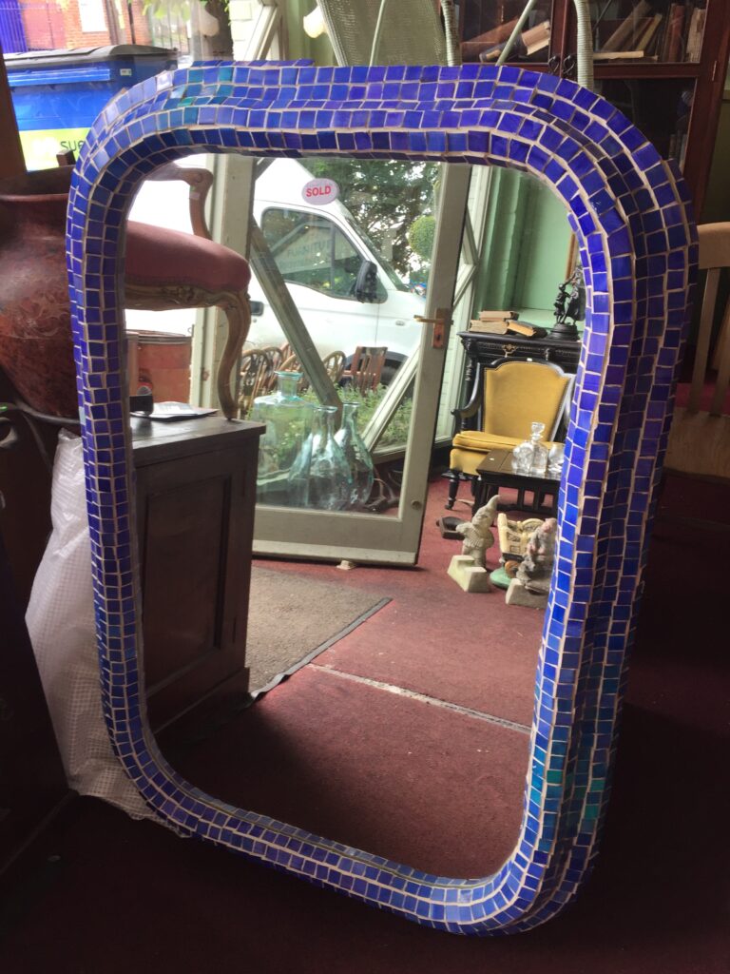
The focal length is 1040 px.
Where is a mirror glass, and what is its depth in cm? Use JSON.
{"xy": [287, 405], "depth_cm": 117.4}
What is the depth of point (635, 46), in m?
1.406
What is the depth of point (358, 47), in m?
1.041
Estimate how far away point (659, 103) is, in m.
1.420
